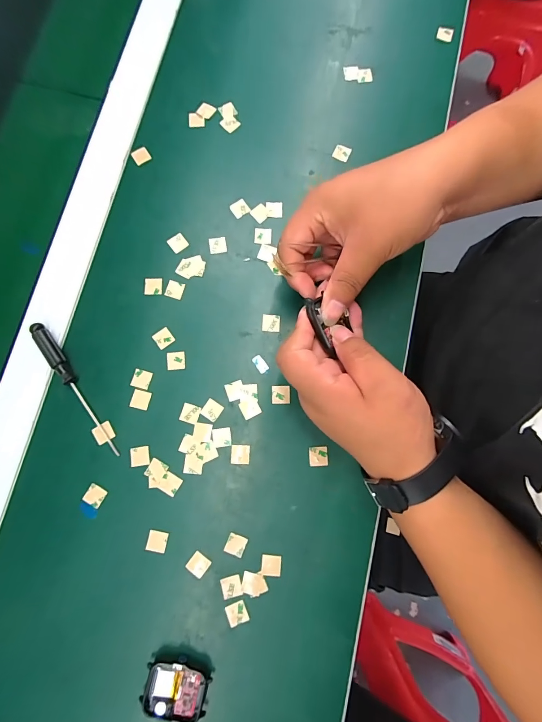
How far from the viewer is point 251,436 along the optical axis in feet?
0.96

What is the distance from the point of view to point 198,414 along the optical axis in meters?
0.29

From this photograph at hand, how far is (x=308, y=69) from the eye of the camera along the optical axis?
1.143 ft

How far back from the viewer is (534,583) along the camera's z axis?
225mm

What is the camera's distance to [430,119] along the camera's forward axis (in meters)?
0.35

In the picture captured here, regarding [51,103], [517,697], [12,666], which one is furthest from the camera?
[51,103]

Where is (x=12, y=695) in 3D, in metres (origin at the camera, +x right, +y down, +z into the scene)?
(-0.193, 0.251, 0.258)

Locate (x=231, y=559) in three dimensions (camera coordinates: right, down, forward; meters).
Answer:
(-0.032, 0.159, 0.276)

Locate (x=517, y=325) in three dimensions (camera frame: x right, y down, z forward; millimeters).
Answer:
(177, -26, 246)

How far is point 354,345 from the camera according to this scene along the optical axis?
0.24 meters

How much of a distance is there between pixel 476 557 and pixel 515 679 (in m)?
0.09

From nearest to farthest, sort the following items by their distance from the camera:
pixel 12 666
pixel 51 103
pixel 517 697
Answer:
pixel 517 697 < pixel 12 666 < pixel 51 103

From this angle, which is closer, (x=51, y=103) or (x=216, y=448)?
(x=216, y=448)

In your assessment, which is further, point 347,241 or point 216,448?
point 216,448

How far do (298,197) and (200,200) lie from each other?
9.3 centimetres

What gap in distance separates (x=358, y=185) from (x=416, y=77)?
0.23m

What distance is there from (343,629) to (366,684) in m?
0.56

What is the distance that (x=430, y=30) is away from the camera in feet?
1.19

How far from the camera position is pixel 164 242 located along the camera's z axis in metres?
0.32

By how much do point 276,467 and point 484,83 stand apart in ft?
4.99

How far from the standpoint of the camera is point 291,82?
34.6 cm

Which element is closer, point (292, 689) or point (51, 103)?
point (292, 689)

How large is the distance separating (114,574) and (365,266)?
30.8 cm
